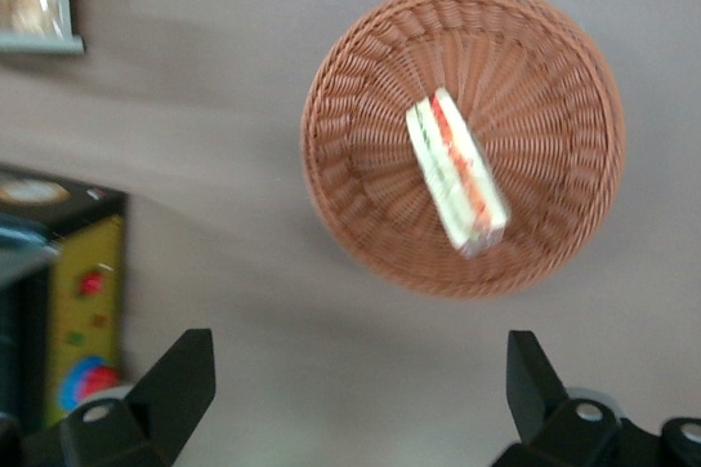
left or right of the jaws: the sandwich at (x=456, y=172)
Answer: The sandwich at (x=456, y=172)? right.
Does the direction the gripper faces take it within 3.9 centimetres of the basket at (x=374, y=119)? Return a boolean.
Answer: false
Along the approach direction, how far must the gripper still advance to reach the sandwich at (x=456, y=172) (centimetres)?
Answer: I'd say 26.0 centimetres.
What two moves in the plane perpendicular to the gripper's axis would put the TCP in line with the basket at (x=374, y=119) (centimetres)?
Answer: You'd move 1.3 centimetres to the left and 5.3 centimetres up.
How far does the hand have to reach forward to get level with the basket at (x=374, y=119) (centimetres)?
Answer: 35.1 centimetres more.
